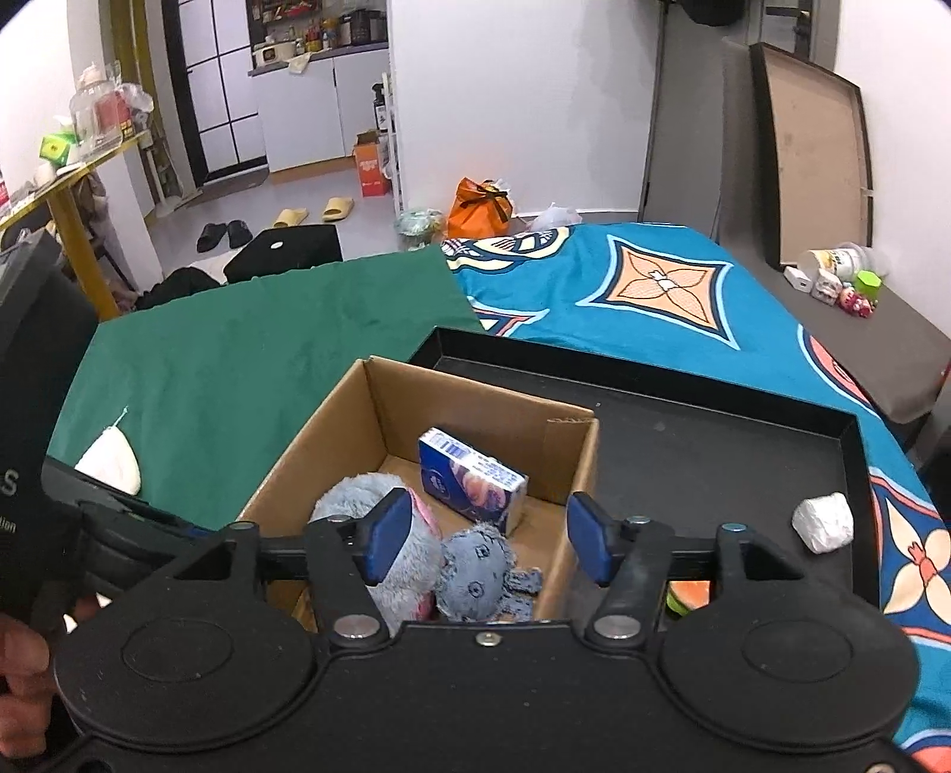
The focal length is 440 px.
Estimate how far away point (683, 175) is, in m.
1.304
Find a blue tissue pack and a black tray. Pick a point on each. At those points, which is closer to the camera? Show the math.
Blue tissue pack: pixel (476, 487), depth ≈ 26.4 cm
Black tray: pixel (695, 455), depth ≈ 33.0 cm
Comparison: 26.4 < 33.0
Closer: blue tissue pack
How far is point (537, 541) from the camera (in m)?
0.278
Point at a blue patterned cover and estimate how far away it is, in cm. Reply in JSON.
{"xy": [645, 294], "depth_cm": 50.3}
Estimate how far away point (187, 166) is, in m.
2.312
